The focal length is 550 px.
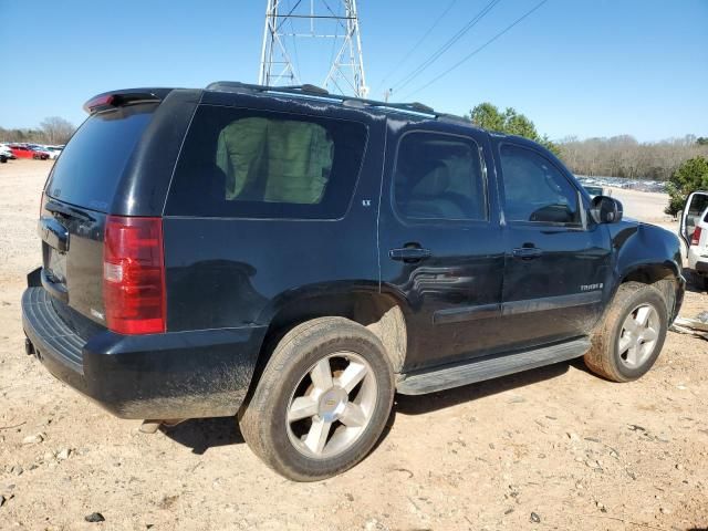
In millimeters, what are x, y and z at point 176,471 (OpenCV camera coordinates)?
(-950, 1103, 2965)

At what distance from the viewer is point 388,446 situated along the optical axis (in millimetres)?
3350

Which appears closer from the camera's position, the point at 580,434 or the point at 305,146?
the point at 305,146

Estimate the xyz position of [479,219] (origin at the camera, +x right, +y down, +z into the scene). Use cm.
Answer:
(79, -29, 348)

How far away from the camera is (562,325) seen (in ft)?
13.3

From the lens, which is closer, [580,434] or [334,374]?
[334,374]

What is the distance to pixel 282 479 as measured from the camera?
9.70 feet

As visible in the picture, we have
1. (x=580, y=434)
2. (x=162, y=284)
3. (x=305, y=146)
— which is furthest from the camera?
(x=580, y=434)

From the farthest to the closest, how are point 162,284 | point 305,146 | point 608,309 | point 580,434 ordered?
point 608,309 > point 580,434 > point 305,146 > point 162,284

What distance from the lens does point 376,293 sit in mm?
2965

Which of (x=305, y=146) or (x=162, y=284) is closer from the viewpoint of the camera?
(x=162, y=284)

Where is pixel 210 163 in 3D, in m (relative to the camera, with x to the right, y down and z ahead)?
(-0.65, -0.46, 2.50)

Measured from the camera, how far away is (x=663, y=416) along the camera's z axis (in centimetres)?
399

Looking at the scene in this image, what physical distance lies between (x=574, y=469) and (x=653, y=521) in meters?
0.51

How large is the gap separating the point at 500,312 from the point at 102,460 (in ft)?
8.17

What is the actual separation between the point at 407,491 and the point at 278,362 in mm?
987

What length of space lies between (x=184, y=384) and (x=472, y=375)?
1781mm

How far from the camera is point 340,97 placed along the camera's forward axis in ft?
10.6

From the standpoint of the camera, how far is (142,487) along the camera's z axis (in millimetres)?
2809

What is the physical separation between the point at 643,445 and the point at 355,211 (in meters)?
2.41

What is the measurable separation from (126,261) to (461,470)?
6.94 feet

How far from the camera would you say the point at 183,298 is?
7.81ft

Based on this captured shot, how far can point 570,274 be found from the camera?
3.93 metres
